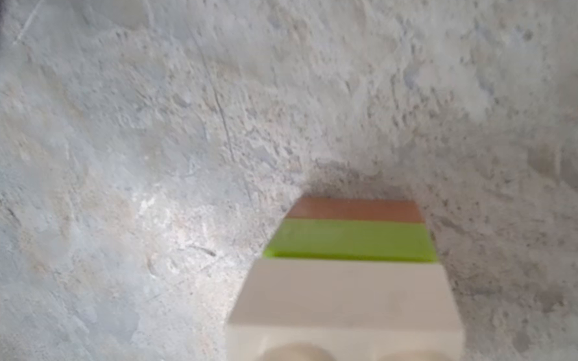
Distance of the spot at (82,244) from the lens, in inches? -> It's 5.4 inches away.
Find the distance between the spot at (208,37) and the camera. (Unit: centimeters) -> Maybe 11.7 centimeters.
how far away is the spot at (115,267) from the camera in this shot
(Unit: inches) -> I'd estimate 5.3 inches.
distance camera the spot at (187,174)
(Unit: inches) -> Somewhere near 4.9 inches.
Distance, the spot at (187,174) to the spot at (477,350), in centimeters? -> I'd say 9.4 centimeters.
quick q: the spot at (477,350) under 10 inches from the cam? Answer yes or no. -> Yes.
